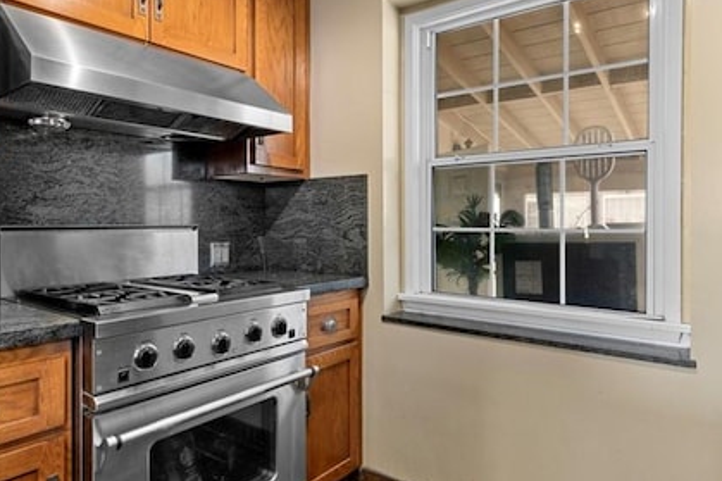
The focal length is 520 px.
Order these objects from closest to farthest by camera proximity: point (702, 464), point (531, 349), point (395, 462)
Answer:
point (702, 464), point (531, 349), point (395, 462)

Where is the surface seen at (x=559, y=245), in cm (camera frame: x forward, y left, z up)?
(199, -73, -2)

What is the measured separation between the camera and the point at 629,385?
1708 mm

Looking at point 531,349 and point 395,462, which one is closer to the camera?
point 531,349

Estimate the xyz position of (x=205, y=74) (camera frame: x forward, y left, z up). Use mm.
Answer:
(1825, 559, 594)

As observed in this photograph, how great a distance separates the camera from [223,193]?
2465 millimetres

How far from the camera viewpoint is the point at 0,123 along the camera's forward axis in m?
1.67

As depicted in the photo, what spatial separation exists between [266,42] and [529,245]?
138cm

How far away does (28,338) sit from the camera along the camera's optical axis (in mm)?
1172

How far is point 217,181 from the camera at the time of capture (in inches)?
95.9

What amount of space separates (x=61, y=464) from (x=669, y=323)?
182 centimetres

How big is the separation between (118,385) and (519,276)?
1.48 metres

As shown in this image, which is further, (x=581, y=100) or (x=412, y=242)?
(x=412, y=242)

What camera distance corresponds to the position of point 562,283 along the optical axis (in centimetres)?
199

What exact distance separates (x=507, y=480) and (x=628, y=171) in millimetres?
1174

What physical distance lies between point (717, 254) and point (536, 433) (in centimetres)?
82

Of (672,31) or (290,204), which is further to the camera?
(290,204)

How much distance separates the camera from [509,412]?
6.36 feet

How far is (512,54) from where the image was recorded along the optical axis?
2092 millimetres

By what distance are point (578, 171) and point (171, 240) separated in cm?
164

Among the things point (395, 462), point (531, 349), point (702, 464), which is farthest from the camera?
point (395, 462)

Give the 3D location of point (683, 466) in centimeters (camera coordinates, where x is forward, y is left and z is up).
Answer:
(163, -95, -67)

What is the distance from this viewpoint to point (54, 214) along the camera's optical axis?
1813 millimetres
